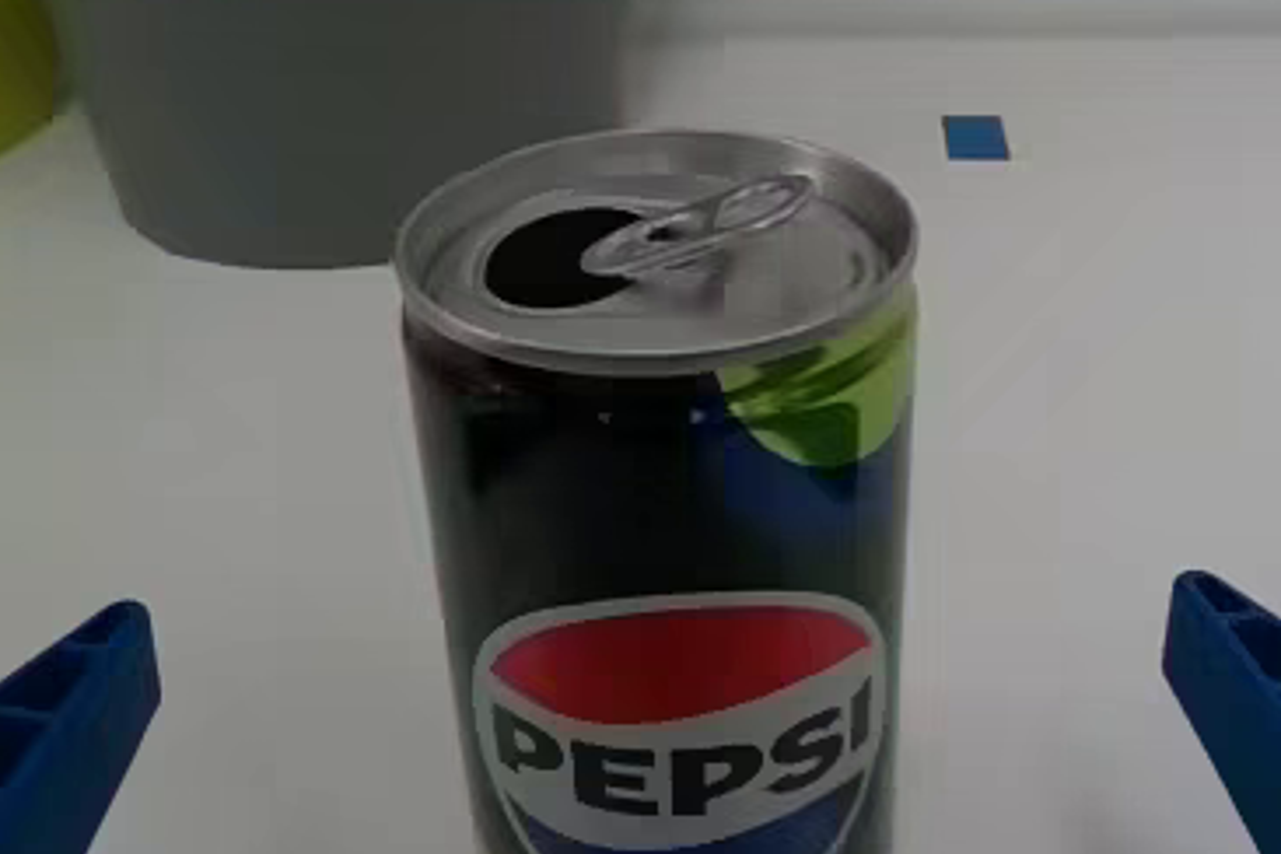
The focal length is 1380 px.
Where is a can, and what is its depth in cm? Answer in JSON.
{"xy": [666, 456], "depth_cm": 11.8}
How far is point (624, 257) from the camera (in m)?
0.136
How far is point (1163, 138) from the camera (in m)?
0.427
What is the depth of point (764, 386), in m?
0.117
